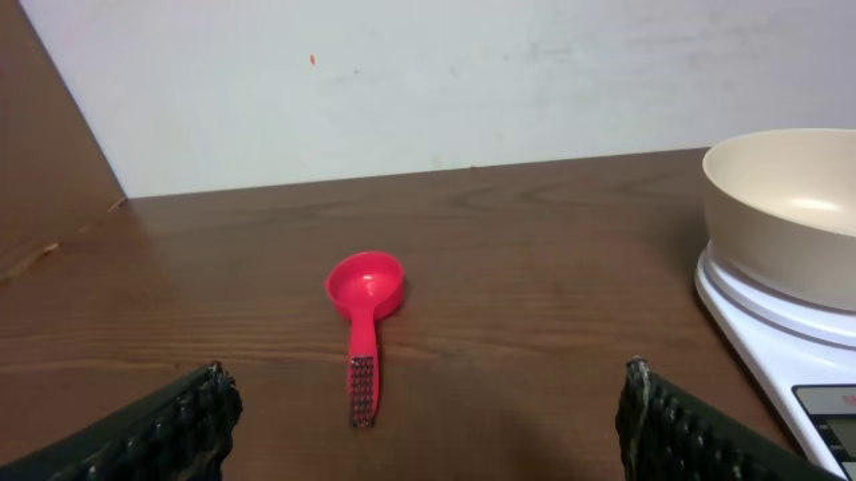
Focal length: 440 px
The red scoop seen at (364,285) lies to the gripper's left.
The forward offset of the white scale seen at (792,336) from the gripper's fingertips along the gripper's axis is 0.141 m.
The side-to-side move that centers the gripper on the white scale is 0.221 m to the right.
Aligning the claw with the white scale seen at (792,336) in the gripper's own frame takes 0.221 m to the right and 0.096 m down.
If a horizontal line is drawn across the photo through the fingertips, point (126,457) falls below it.
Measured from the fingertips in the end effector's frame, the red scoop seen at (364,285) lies 0.060 m to the left, 0.132 m down and 0.257 m forward.
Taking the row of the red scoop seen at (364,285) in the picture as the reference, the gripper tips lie below it.
